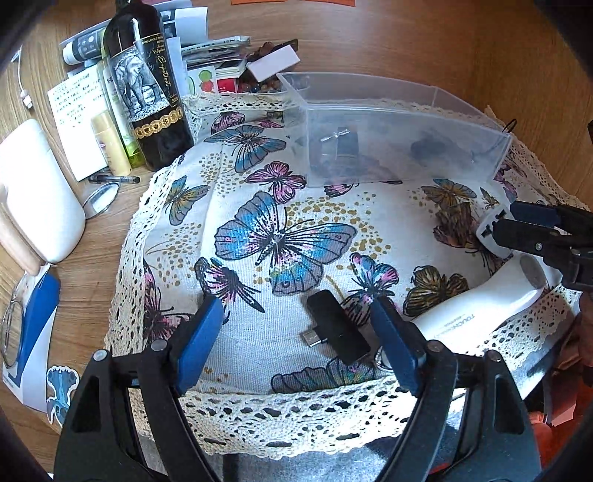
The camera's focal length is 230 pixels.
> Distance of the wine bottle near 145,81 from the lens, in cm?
15
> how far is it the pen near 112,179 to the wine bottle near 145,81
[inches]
6
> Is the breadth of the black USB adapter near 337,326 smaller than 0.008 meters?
No.
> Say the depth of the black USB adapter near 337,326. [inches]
4
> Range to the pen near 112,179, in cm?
23
